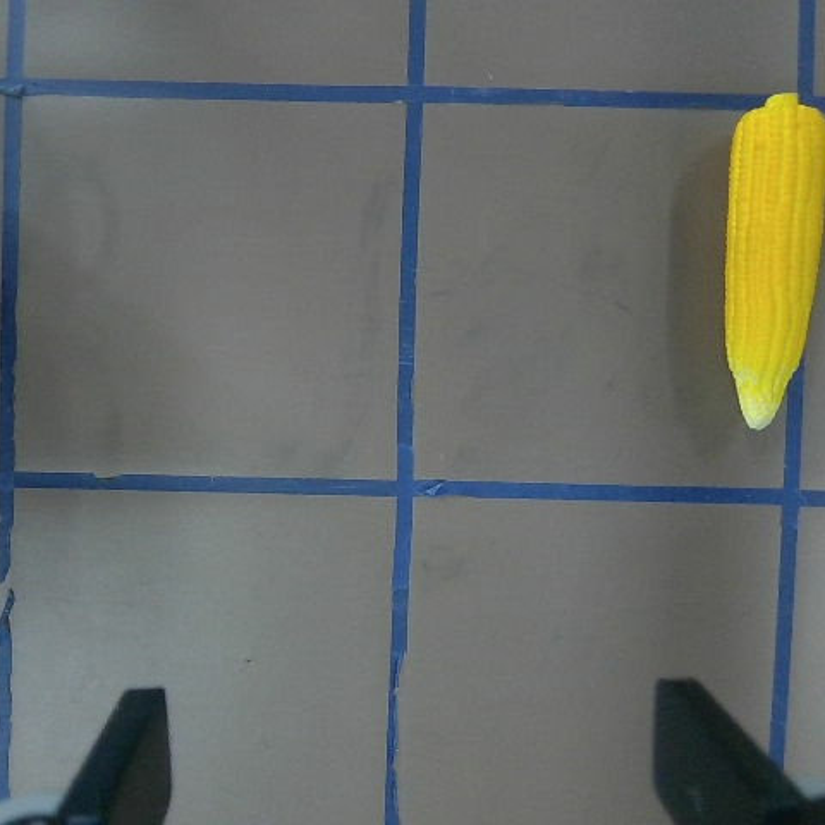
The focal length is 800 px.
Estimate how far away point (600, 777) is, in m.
0.496
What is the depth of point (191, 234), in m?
0.481
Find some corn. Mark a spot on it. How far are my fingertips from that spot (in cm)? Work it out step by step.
Where the fingertips would meet: at (406, 702), depth: about 16.0 cm
Corn: at (781, 138), depth: about 43.5 cm
Ahead = object depth - fingertip depth = 43.5 - 16.0 = 27.5 cm
Right of the fingertips: about 22.6 cm
Down from the fingertips: about -21.0 cm
Distance = sqrt(ahead^2 + right^2 + down^2) = sqrt(27.5^2 + 22.6^2 + (-21.0)^2) = 41.3 cm
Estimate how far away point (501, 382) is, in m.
0.485
